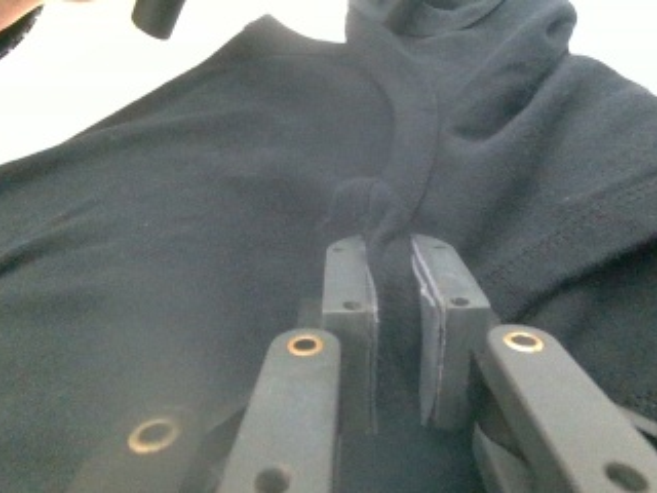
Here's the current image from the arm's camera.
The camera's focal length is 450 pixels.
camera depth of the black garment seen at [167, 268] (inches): 6.7
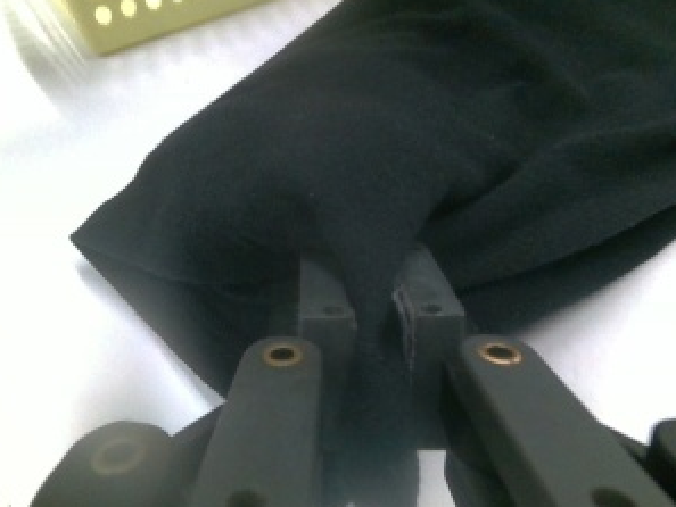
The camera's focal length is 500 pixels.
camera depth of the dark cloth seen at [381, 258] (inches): 3.9
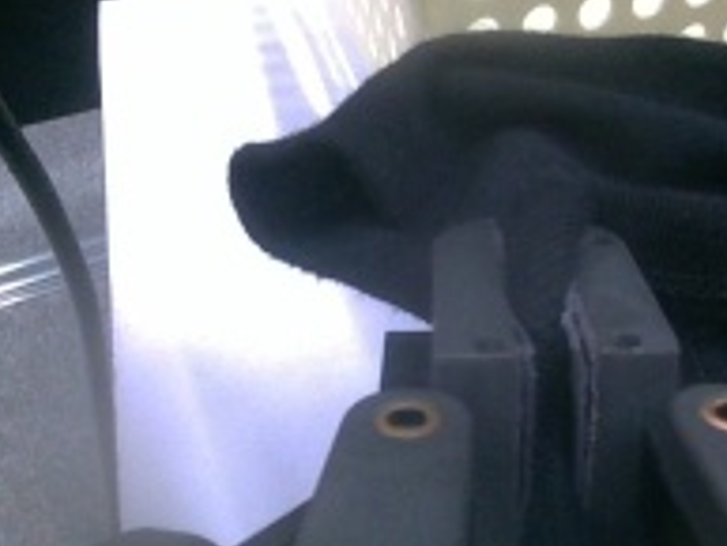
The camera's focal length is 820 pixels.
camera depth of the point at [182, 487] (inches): 7.4
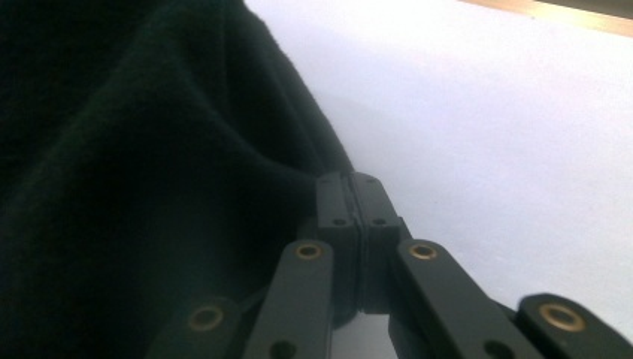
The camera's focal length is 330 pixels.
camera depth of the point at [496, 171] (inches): 6.5
